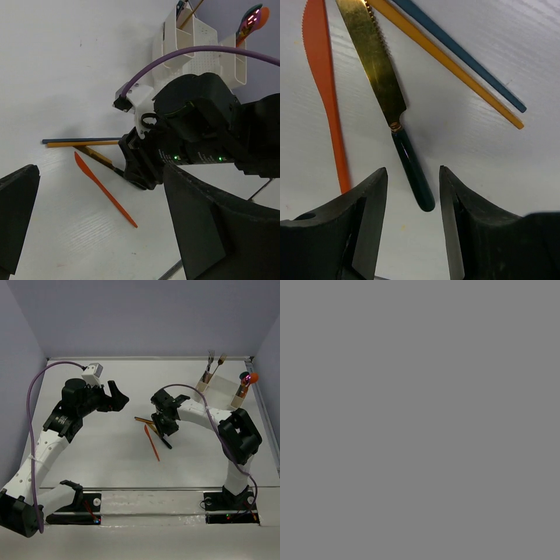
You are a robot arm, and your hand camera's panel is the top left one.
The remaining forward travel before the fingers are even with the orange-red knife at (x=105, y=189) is 12 centimetres.
